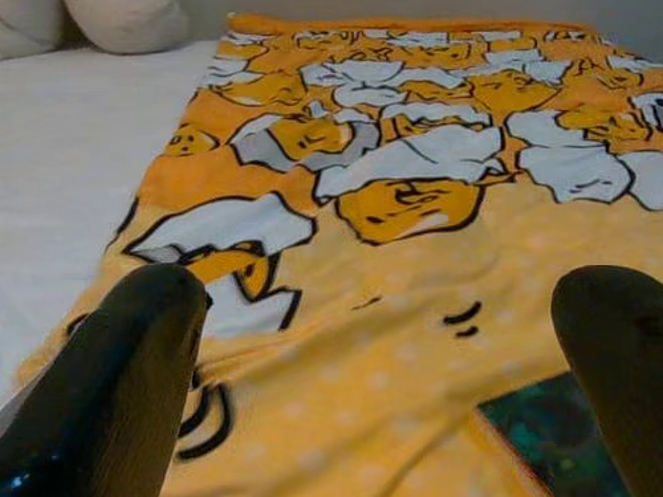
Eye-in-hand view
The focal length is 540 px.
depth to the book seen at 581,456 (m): 0.234
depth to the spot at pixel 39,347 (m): 0.327
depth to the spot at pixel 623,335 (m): 0.081
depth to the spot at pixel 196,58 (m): 0.961
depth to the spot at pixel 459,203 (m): 0.452
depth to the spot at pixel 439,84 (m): 0.790
